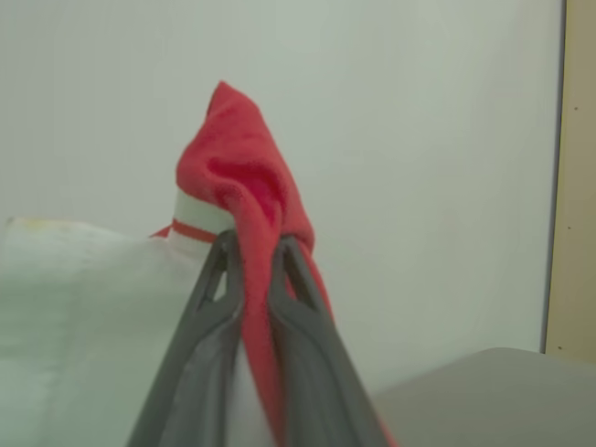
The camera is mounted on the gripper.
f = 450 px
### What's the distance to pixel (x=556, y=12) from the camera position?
124 centimetres

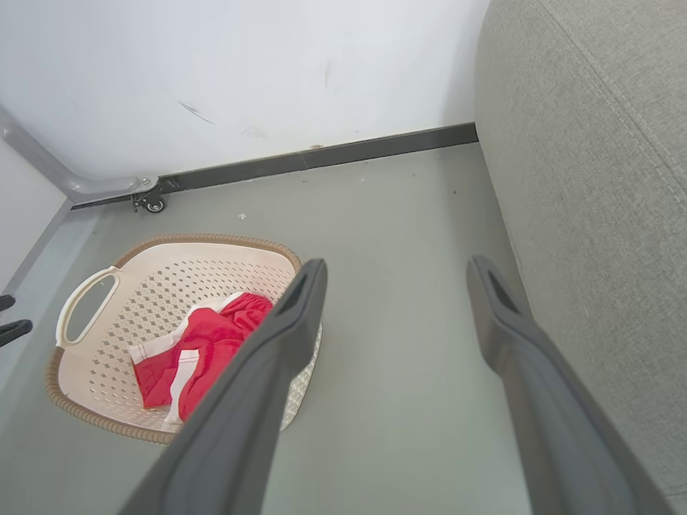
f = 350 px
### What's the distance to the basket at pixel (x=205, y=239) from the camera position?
49 centimetres

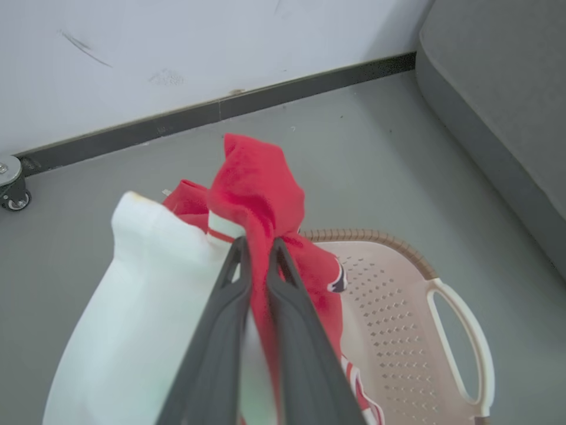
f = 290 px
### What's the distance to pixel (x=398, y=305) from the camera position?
31 centimetres

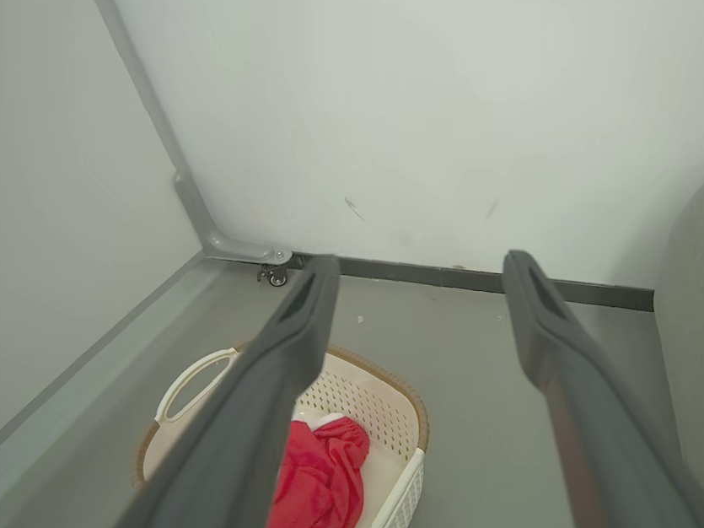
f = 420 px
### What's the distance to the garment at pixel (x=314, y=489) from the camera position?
50 centimetres

